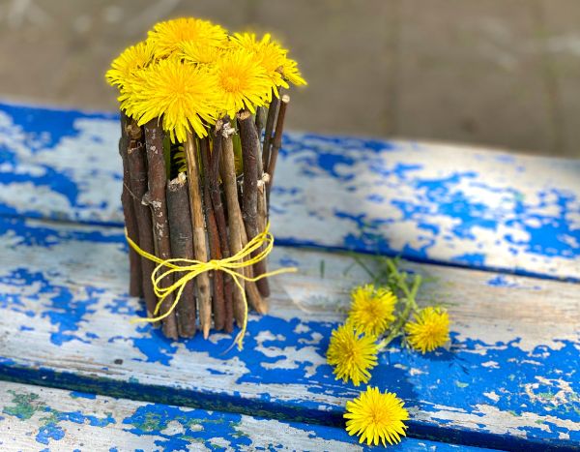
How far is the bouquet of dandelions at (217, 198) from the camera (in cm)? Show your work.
Edges: (197, 18), (232, 331)
Actual span ≈ 18.1 cm
Span in pixels = √((232 - 197)² + (331 - 18)²) = 315 px
Focal length ≈ 1830 px
Depth = focal length × actual span / span in pixels = 1830 × 18.1 / 315 = 105.2 cm
